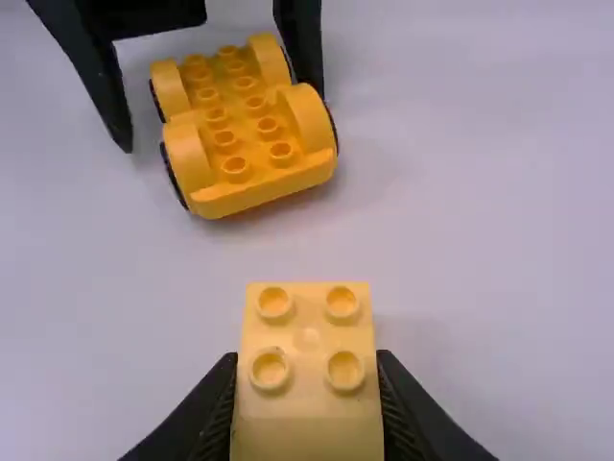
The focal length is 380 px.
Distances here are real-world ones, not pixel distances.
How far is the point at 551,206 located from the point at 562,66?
0.319 ft

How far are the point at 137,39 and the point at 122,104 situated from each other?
133mm

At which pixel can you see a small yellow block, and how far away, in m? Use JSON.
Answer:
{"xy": [307, 423], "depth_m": 0.078}

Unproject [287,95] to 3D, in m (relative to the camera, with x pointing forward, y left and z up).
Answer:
(0.137, 0.008, 0.051)

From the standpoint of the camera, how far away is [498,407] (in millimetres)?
96

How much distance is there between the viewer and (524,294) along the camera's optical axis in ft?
0.375

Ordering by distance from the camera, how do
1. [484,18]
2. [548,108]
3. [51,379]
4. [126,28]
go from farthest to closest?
[484,18], [126,28], [548,108], [51,379]

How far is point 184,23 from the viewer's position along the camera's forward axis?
197mm

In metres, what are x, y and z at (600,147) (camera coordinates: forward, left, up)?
(0.148, -0.116, 0.035)

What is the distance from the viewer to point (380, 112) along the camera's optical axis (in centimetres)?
17.7

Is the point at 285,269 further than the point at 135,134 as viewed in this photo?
No

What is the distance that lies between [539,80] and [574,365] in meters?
0.141

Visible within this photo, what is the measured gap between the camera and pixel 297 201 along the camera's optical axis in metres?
0.148

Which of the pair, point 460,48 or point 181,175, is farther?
point 460,48

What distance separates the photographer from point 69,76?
9.18 inches

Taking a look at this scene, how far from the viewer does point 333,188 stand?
0.150 m

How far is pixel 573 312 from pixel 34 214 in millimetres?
204

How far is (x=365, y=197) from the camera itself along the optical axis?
145mm
